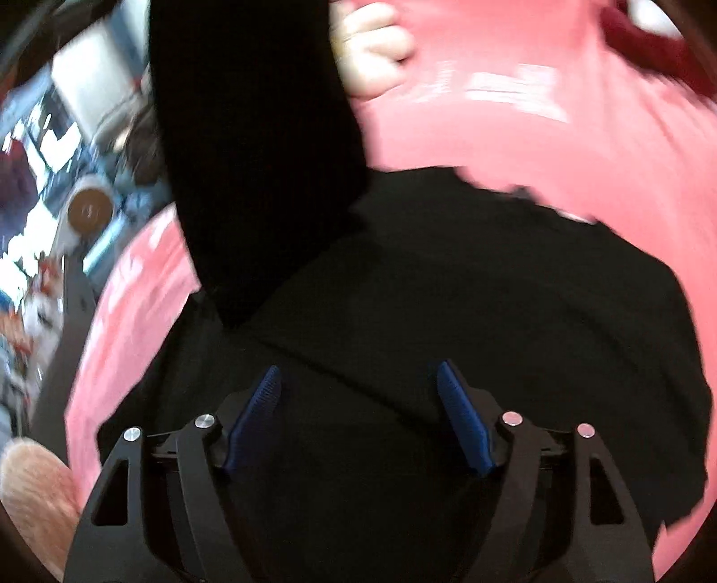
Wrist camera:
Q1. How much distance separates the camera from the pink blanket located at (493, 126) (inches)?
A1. 12.8

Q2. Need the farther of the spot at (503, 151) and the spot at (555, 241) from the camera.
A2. spot at (503, 151)

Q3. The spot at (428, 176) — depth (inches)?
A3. 9.1

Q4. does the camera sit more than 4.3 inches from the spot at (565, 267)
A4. Yes

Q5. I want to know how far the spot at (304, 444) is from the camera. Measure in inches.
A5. 4.8

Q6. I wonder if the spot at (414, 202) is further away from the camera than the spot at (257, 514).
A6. Yes

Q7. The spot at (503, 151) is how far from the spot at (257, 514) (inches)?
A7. 15.8

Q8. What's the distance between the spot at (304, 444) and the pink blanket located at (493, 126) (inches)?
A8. 17.7

